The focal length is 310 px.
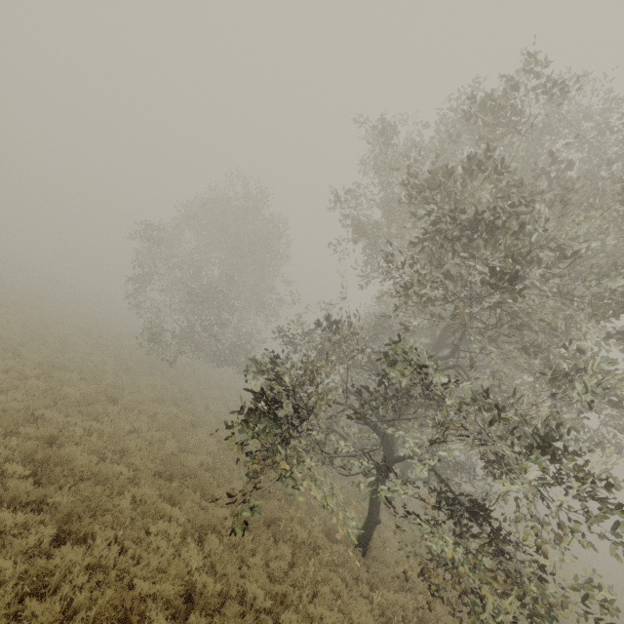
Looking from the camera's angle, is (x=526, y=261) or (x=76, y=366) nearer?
(x=526, y=261)

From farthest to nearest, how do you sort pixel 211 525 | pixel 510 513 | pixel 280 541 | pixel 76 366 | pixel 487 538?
1. pixel 510 513
2. pixel 76 366
3. pixel 280 541
4. pixel 211 525
5. pixel 487 538

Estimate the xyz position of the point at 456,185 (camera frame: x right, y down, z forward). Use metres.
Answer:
(2.95, -2.58, 6.36)

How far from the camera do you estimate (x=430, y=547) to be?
6188mm

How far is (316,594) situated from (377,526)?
19.6ft

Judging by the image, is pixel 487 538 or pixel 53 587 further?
pixel 487 538

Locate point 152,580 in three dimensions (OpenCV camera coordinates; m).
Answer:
(-2.82, 4.75, 5.51)

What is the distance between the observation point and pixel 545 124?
873cm

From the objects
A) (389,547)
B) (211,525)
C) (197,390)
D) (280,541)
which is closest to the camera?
(211,525)

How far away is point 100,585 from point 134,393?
37.2ft

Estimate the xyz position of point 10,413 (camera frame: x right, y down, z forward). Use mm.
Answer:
(-8387, 2832, 8672)

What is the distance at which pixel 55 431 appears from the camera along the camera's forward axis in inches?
333

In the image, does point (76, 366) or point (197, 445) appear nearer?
point (197, 445)

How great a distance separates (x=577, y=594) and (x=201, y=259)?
30.5 m

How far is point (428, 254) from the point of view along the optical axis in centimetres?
803

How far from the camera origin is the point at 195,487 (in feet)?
30.7

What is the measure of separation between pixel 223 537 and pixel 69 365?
39.3 feet

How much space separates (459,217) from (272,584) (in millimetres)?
8478

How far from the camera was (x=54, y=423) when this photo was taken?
8820mm

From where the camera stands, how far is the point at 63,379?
1272cm

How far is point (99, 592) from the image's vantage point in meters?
4.86
